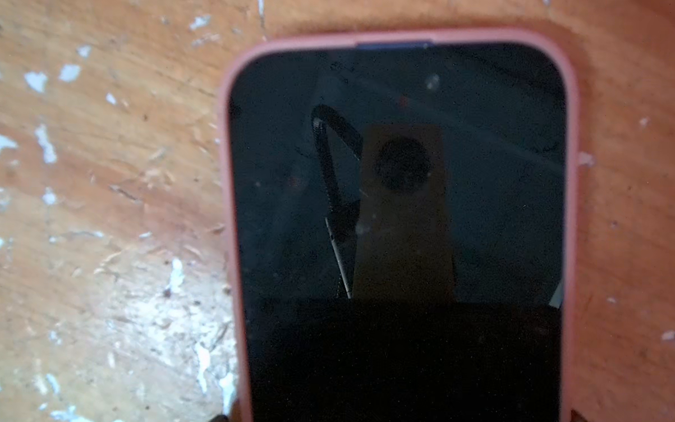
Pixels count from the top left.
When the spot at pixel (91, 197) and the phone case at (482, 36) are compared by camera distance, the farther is the spot at pixel (91, 197).
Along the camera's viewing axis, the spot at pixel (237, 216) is 95 mm out.
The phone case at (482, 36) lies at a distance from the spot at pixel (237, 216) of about 69 mm.
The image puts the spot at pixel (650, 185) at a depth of 80 mm.
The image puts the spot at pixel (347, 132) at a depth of 87 mm.
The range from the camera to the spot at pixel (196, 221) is 98 mm.
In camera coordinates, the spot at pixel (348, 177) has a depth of 88 mm.
